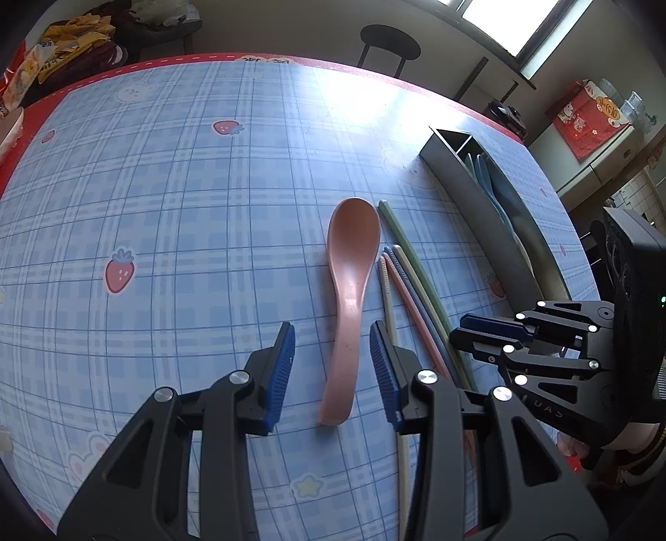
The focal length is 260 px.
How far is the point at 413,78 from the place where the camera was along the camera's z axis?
1.01 metres

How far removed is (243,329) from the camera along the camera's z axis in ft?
0.46

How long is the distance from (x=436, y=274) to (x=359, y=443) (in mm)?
143

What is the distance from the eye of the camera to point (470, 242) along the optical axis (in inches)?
9.25

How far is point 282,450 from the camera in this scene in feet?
0.38

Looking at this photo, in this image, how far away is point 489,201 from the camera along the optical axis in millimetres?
207

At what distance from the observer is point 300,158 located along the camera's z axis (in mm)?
208

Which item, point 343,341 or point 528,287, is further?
point 528,287

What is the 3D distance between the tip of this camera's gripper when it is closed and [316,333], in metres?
0.02

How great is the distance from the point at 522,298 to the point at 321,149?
0.24 meters

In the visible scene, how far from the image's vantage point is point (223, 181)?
17.6cm

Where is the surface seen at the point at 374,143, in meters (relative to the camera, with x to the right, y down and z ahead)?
(0.044, -0.134, 0.252)

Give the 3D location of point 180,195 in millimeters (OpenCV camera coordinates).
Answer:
(-112, -53, 159)

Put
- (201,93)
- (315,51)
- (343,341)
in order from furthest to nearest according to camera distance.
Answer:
(315,51), (201,93), (343,341)

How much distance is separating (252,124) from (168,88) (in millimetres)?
144

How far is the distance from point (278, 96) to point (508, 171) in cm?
40.8

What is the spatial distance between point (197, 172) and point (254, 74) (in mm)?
196

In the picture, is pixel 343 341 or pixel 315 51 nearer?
pixel 343 341

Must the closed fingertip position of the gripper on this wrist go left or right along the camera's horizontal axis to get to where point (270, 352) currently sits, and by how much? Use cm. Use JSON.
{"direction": "left", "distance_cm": 2.6}

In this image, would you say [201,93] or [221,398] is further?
[201,93]

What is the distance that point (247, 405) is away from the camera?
0.224 ft

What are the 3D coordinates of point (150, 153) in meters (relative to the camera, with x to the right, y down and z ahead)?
(-0.158, -0.098, 0.164)

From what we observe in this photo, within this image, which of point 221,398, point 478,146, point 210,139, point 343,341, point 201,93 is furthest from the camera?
point 478,146

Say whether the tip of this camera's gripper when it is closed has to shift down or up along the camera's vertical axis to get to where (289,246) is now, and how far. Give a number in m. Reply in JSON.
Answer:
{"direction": "up", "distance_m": 0.049}

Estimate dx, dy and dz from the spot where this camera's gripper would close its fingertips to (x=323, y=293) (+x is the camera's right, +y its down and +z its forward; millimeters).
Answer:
(-6, -18, 34)

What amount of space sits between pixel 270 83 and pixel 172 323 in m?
0.29

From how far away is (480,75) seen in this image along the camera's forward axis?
3.138 feet
